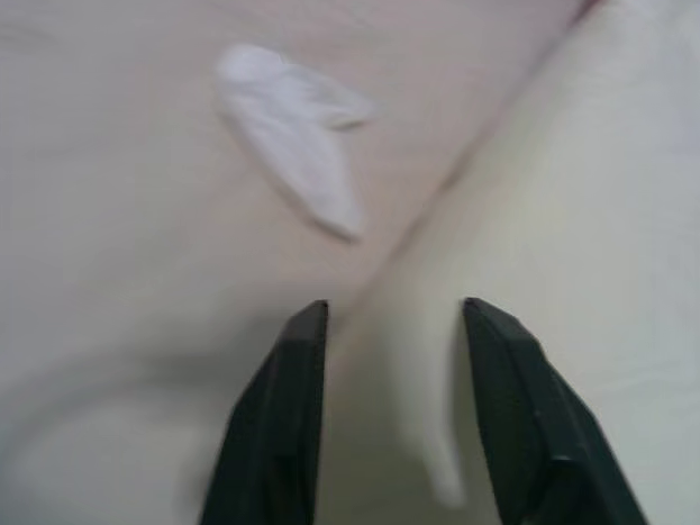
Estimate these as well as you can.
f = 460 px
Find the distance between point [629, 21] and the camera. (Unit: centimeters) The distance from the camera to point [629, 21] is 17.0 centimeters.
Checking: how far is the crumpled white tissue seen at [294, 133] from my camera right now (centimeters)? From the lens, the crumpled white tissue seen at [294, 133] is about 16.6 centimeters away.
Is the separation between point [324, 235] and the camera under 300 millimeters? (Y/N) Y
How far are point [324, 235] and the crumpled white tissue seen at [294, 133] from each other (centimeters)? The direct distance between point [324, 235] and the crumpled white tissue seen at [294, 133] works out to 4.0 centimeters.
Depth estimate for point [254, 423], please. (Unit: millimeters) Point [254, 423] has a depth from the camera of 72 millimeters.
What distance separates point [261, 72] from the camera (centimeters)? The depth of point [261, 72] is 17.4 centimeters.
